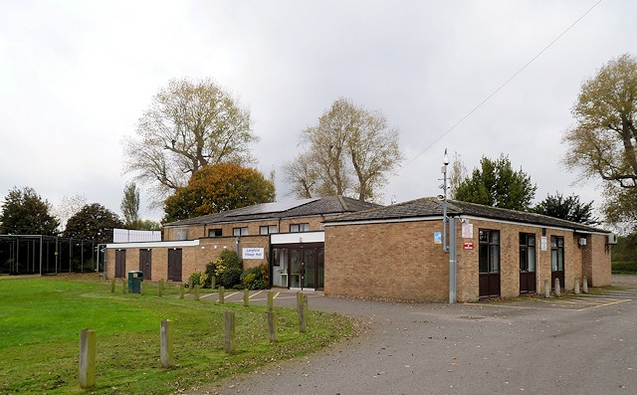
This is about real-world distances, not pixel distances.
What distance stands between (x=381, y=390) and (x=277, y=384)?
1.55 meters

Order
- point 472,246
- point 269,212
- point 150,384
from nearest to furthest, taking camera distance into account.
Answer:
point 150,384 → point 472,246 → point 269,212

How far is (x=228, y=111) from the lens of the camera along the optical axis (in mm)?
50500

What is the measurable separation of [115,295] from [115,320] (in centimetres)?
1022

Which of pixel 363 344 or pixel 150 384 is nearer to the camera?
pixel 150 384

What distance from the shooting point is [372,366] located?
859 centimetres

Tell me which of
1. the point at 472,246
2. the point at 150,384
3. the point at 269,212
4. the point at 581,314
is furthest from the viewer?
the point at 269,212

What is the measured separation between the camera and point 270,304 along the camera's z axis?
16.7m

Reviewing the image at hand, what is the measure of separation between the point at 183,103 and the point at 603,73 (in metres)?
36.0

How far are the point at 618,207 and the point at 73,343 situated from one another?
39.8m

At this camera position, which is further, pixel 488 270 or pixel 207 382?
pixel 488 270

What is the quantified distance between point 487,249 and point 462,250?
6.21ft

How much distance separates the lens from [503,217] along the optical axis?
68.6ft

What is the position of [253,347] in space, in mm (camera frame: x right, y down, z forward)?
(-1307, 3014, 10273)

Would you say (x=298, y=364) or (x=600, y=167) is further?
(x=600, y=167)

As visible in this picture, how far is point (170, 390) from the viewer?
725cm

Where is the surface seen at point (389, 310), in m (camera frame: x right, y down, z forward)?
(2.34, 3.73, 16.83)

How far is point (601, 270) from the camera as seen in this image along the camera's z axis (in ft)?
99.4

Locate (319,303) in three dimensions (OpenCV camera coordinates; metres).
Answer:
(0.06, 4.03, 19.39)

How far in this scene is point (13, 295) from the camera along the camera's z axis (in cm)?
2330

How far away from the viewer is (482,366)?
27.9ft

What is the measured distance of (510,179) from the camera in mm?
46906

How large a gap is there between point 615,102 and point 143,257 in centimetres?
3649
